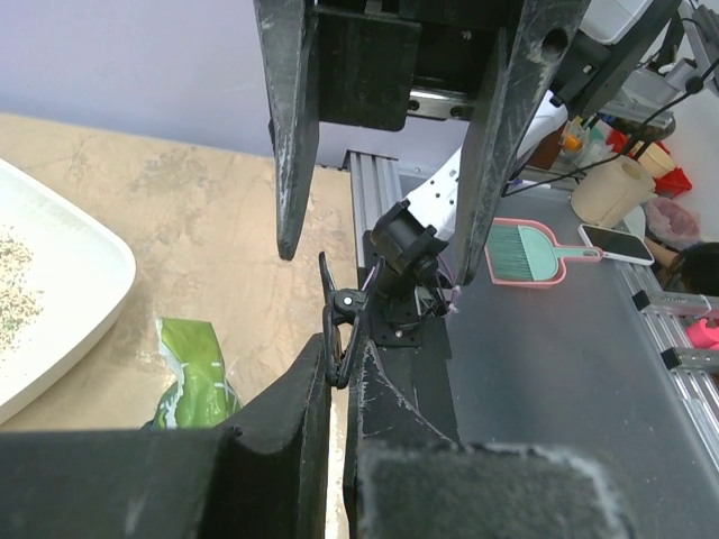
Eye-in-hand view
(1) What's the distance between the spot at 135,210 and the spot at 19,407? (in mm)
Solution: roughly 291 mm
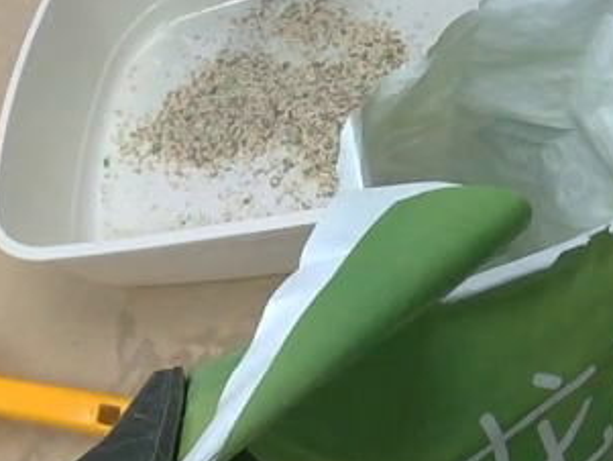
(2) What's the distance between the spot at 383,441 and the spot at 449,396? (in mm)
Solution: roughly 15 mm
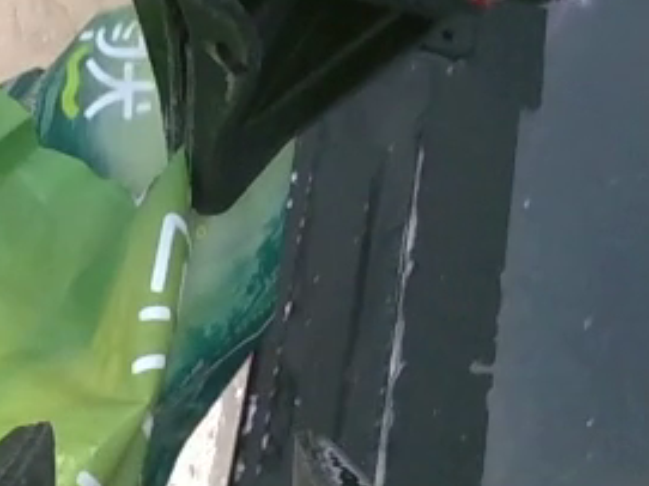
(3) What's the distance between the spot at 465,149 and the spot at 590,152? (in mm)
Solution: roughly 72 mm
